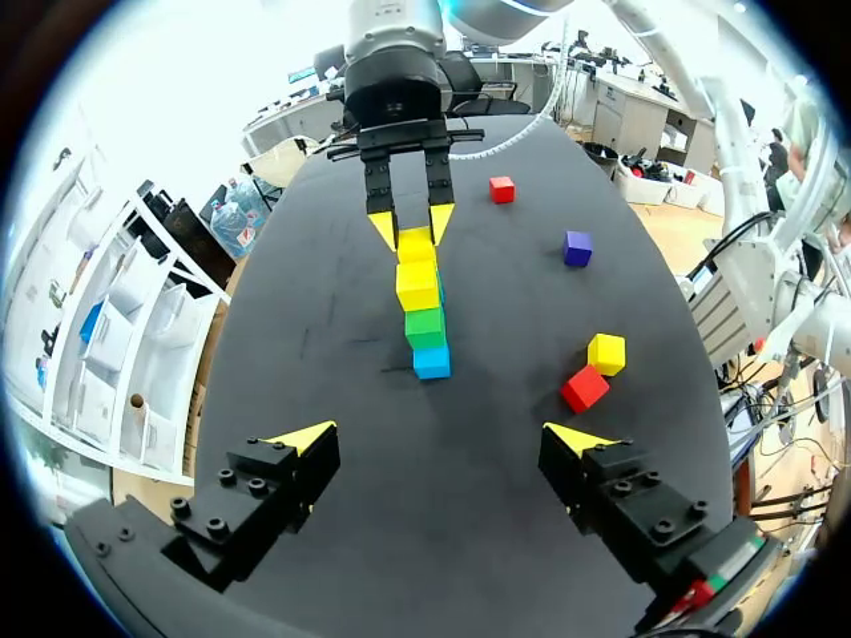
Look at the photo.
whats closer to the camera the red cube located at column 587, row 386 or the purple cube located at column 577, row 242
red cube
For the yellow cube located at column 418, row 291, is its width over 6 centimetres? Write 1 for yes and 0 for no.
0
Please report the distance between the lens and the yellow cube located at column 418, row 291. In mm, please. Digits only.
218
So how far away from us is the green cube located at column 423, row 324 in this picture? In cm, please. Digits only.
23.1
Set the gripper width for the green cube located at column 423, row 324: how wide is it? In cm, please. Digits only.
3.3
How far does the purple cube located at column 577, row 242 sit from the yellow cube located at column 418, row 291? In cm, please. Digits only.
20.9
